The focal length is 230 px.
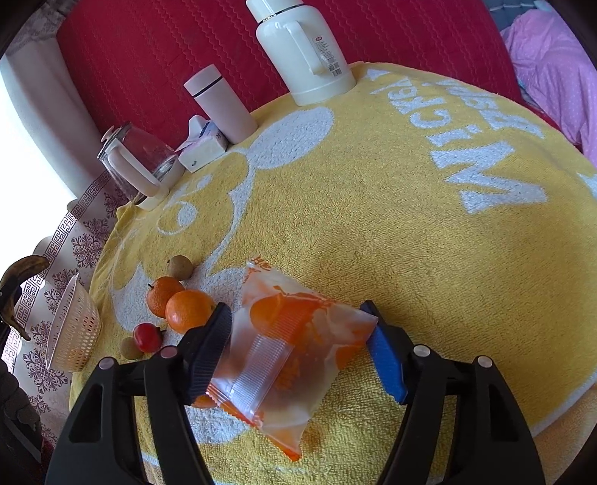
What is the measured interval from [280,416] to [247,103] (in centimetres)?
81.8

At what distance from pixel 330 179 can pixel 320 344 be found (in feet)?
0.503

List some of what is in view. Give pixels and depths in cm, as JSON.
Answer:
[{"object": "crinkly bagged orange", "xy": [293, 335], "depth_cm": 8.2}]

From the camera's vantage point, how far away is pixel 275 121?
1.156ft

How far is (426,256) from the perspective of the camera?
119 mm

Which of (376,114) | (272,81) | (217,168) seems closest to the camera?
(376,114)

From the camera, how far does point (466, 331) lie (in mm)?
85

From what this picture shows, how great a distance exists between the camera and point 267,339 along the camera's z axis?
0.276 ft

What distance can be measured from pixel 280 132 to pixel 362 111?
12.3 cm

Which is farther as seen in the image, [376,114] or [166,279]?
[376,114]

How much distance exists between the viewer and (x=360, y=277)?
0.133 meters

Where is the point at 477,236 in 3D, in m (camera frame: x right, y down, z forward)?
(0.105, -0.004, 0.107)

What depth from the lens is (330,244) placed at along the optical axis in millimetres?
159

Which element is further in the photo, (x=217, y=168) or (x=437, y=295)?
(x=217, y=168)

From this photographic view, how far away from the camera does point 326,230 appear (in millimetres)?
168

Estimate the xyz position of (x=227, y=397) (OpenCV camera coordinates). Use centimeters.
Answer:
(-3.0, 6.7, 8.1)

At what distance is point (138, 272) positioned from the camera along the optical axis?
0.290 m

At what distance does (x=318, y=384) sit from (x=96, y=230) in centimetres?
94.5
